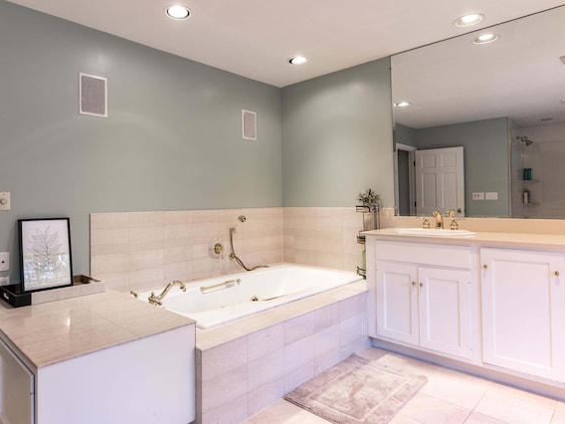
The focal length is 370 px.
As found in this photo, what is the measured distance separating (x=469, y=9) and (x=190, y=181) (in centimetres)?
247

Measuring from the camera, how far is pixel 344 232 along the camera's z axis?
3639mm

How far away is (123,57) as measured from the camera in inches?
111

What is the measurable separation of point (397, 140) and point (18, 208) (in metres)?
2.98

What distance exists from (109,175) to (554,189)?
126 inches

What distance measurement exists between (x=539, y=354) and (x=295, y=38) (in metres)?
2.73

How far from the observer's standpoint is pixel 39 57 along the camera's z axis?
2.41 metres

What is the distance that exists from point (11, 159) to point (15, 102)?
0.37m

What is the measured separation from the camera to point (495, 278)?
94.7 inches

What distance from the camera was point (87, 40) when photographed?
2628 millimetres

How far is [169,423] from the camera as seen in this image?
5.73 ft

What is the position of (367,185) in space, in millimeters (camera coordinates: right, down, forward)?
(809, -251, 3517)

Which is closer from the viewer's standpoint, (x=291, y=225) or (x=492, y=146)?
(x=492, y=146)

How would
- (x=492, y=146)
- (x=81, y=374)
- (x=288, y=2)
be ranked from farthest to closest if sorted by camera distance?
(x=492, y=146) > (x=288, y=2) > (x=81, y=374)

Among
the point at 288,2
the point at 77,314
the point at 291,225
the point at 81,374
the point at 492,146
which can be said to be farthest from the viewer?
the point at 291,225

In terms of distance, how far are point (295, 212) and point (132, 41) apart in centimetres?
224

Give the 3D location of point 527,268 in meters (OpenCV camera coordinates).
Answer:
(1.50, 0.34, 2.29)

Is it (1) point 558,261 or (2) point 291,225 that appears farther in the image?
(2) point 291,225

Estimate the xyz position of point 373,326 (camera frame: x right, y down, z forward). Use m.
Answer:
(0.73, 0.93, 2.98)

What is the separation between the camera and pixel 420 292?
8.88 feet

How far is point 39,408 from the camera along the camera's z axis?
1.36 m

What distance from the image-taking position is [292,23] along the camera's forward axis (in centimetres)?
266

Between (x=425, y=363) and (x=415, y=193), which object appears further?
(x=415, y=193)
